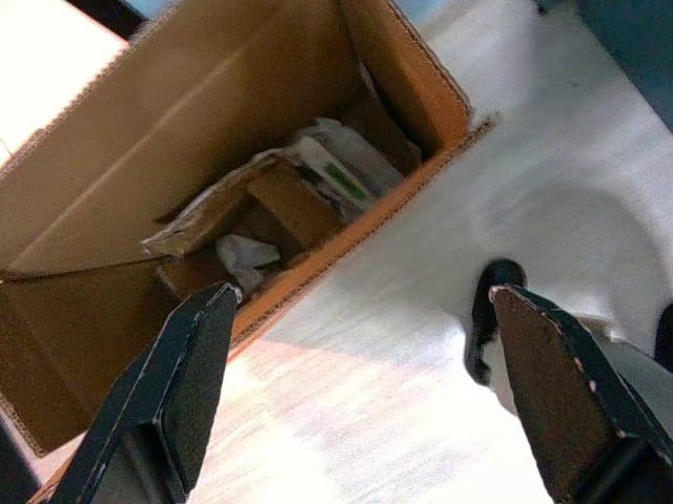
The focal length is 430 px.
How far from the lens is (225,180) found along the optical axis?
45.5 centimetres

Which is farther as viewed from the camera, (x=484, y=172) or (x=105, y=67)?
(x=484, y=172)

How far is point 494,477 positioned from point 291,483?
0.300 m

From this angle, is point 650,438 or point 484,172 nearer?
point 650,438

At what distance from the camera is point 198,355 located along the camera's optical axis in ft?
0.261

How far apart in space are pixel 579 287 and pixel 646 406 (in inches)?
23.27

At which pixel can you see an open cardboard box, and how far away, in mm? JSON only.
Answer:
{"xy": [137, 156], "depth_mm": 354}

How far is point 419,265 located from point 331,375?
0.691ft

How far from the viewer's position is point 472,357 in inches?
23.38

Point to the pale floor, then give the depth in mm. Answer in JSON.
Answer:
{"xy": [421, 261], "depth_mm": 622}

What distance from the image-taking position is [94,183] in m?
0.341

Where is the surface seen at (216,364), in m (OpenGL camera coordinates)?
(-0.026, -0.024, -0.091)

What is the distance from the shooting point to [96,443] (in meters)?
0.062

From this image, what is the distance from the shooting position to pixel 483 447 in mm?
613

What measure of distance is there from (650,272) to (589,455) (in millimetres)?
632

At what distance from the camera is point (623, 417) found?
0.215ft

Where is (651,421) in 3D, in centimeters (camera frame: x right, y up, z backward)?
(4.8, -2.6, -6.6)

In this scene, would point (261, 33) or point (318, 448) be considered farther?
point (318, 448)

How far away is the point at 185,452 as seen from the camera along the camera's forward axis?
0.246ft
